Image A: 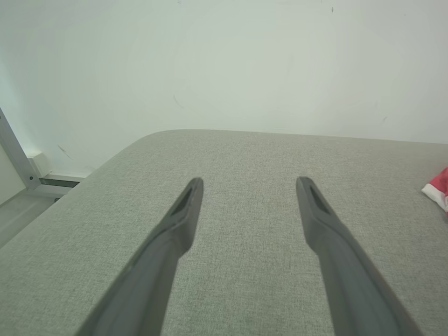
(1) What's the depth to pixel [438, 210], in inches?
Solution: Around 9.6in.
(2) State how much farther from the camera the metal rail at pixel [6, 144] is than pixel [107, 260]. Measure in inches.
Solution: Around 20.3in.
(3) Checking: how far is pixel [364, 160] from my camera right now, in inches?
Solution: Around 13.8in.
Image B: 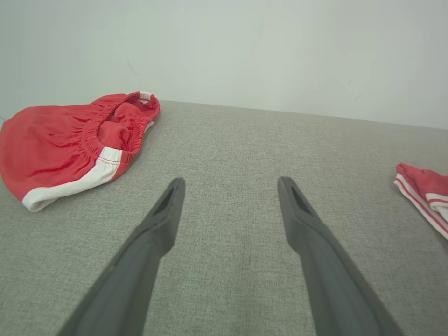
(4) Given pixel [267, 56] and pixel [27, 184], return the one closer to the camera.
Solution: Pixel [27, 184].
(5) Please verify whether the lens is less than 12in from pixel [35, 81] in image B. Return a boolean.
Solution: False
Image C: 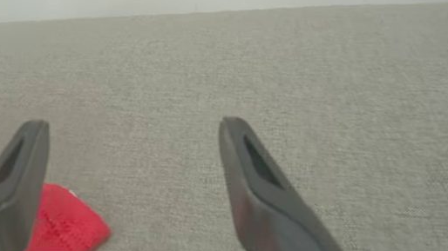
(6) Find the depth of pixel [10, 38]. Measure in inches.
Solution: Around 15.0in.
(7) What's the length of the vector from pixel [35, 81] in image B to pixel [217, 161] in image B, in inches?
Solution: Around 26.3in.
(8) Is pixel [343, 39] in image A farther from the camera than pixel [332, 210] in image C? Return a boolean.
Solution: True
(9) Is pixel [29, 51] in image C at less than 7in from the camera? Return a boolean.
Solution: False
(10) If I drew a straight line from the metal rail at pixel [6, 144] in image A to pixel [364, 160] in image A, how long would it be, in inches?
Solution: Around 39.2in.
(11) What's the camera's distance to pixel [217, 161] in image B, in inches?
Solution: Around 10.8in.
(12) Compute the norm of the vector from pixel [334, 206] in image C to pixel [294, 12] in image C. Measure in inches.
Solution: Around 9.6in.
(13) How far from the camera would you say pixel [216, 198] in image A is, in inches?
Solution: Around 11.6in.
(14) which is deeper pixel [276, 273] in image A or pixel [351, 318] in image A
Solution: Pixel [276, 273] in image A.
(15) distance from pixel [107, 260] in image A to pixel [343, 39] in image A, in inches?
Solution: Around 25.1in.
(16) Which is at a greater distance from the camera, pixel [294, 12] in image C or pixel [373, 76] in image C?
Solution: Pixel [294, 12] in image C.
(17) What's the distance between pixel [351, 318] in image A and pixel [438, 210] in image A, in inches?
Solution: Around 11.4in.
